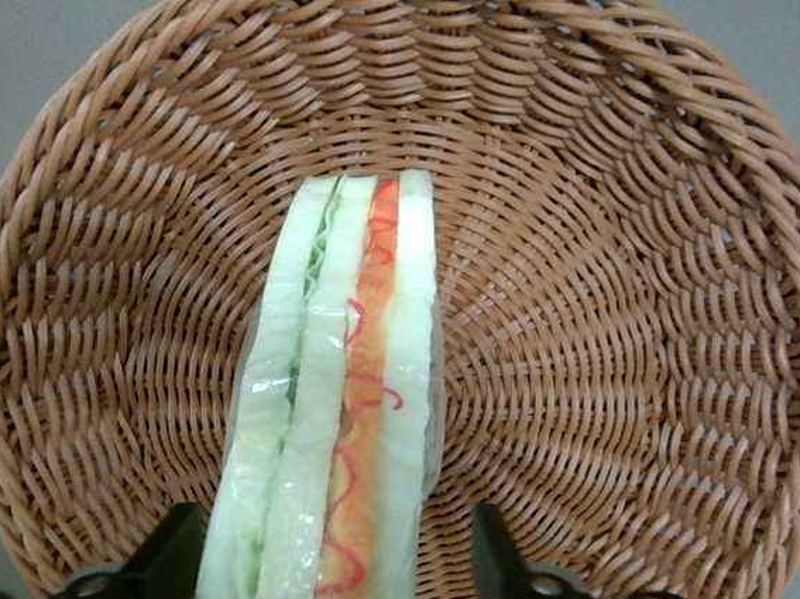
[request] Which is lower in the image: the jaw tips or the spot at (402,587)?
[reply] the spot at (402,587)
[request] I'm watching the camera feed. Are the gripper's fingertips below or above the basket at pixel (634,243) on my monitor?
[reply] below
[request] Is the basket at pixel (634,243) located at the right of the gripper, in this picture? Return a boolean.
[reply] true
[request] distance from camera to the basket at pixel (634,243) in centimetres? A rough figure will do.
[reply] 21 cm
